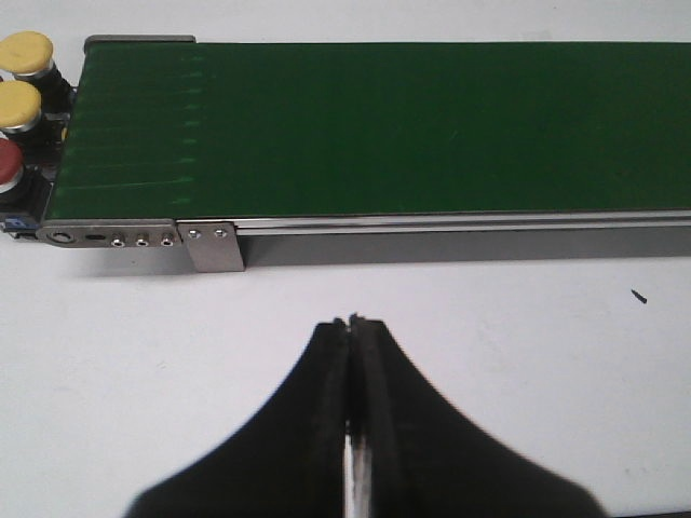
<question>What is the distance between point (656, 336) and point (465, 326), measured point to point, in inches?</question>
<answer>5.2 inches</answer>
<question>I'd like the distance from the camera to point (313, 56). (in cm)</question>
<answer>38.6 centimetres</answer>
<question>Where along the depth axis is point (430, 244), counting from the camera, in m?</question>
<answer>0.397 metres</answer>
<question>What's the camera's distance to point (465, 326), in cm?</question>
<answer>36.7 centimetres</answer>
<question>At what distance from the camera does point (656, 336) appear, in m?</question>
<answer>0.369 metres</answer>
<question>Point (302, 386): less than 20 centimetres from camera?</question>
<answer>yes</answer>
